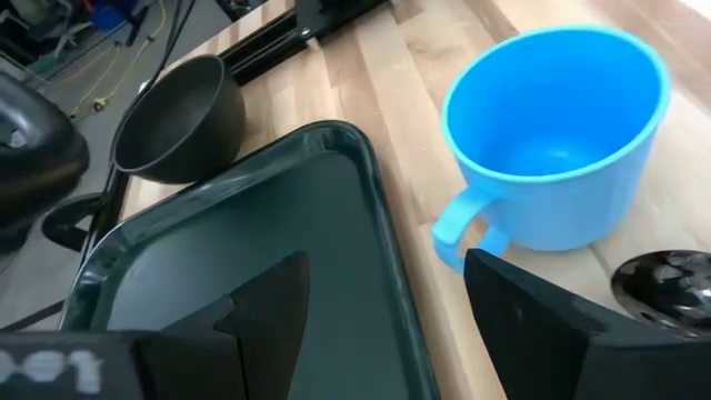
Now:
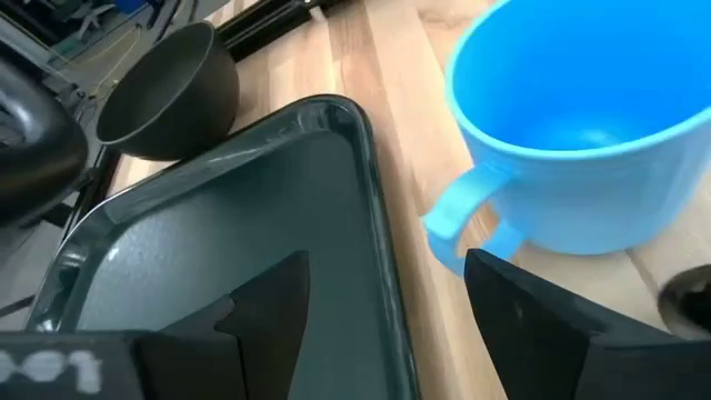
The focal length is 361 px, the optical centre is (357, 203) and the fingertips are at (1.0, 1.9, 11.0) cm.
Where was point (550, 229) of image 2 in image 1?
[529, 232]
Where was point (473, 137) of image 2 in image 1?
[468, 166]
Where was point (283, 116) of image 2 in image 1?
[291, 140]
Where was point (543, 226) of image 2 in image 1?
[524, 230]
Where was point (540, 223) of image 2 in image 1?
[521, 228]
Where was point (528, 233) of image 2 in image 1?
[513, 236]
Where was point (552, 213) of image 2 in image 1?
[530, 220]
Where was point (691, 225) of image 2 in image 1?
[635, 222]
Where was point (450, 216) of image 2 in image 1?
[452, 228]
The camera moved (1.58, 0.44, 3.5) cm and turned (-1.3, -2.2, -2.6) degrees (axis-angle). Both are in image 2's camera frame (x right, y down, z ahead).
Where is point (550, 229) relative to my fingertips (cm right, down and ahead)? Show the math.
Match in image 1: (529, 232)
Lens distortion: small
With the camera's turn undone = (529, 232) rotated by (1.3, 2.2, 2.6) degrees = (545, 232)
Parallax in x = 545 − 550 = -5 px, too small to triangulate
Depth ≈ 14.1 cm
Right of the camera = (x − centre x) × depth ÷ focal length = (550 − 357) × 14.1 ÷ 361 = 7.5 cm
Down from the camera = (y − centre y) × depth ÷ focal length = (229 − 203) × 14.1 ÷ 361 = 1.0 cm
Offset = (right, down, depth) − fingertips = (7.5, 1.0, 14.1) − (1.0, 1.9, 11.0) = (6.5, -0.9, 3.1) cm
Would the fingertips close on that exact spot? no
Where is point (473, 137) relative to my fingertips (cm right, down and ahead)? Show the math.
Match in image 1: (468, 166)
Lens distortion: small
With the camera's turn undone = (468, 166) rotated by (1.3, 2.2, 2.6) degrees = (485, 163)
Parallax in y = 163 − 137 = 26 px
Pixels from centre = 163 − 203 = -40 px
Depth = (focal length × move down − pixels from centre × move ahead) ÷ parallax = (361 × 0.44 − (-40) × 3.5) ÷ 26 = (158.84 − (-140)) ÷ 26 = 298.84 ÷ 26 = 11.5 cm
Right of the camera = (x − centre x) × depth ÷ focal length = (473 − 357) × 11.5 ÷ 361 = 3.7 cm
Down from the camera = (y − centre y) × depth ÷ focal length = (137 − 203) × 11.5 ÷ 361 = -2.1 cm
Offset = (right, down, depth) − fingertips = (3.7, -2.1, 11.5) − (1.0, 1.9, 11.0) = (2.7, -4.0, 0.5) cm
Would the fingertips close on that exact spot? no
